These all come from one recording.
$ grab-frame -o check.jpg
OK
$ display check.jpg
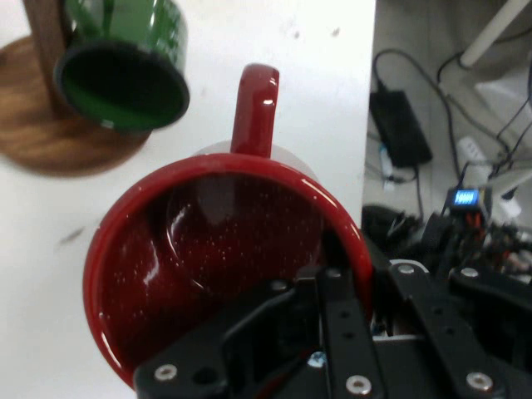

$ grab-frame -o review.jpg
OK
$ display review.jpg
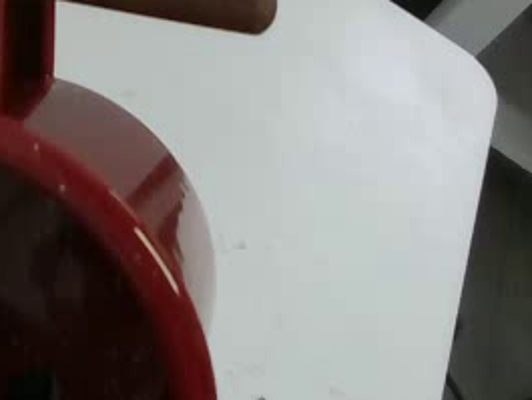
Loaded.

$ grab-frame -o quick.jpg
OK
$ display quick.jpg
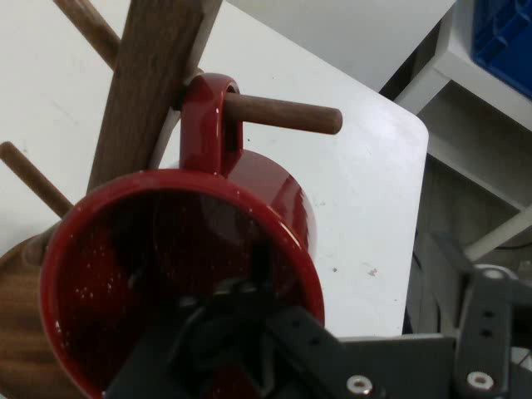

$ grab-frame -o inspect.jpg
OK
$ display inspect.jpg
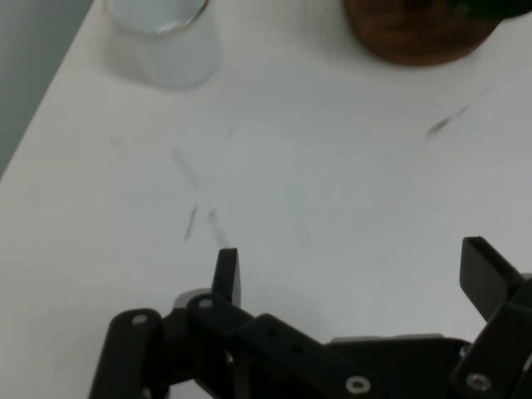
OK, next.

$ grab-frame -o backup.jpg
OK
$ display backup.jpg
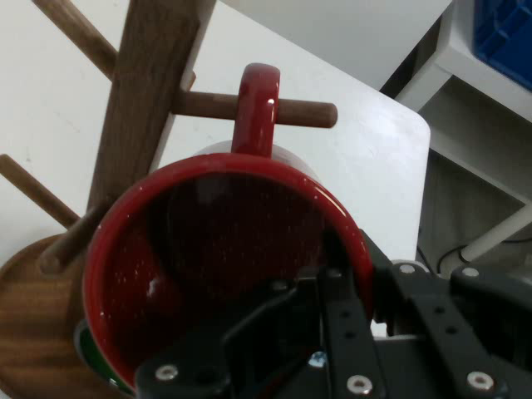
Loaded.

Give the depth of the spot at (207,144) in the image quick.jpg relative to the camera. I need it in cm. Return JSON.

{"answer_cm": 16.8}

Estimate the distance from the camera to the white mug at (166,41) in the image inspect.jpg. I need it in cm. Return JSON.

{"answer_cm": 39.5}

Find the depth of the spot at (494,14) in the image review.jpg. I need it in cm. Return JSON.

{"answer_cm": 120.9}

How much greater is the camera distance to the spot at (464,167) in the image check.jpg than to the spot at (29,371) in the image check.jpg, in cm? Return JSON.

{"answer_cm": 89.6}

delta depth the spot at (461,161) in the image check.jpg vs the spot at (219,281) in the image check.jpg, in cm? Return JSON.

{"answer_cm": 102.3}

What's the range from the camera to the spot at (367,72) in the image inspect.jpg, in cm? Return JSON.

{"answer_cm": 44.3}

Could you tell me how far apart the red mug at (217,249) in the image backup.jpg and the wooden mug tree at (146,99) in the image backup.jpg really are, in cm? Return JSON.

{"answer_cm": 7.5}

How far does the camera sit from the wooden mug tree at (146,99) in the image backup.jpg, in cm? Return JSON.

{"answer_cm": 18.0}

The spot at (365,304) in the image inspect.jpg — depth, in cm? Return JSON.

{"answer_cm": 37.0}

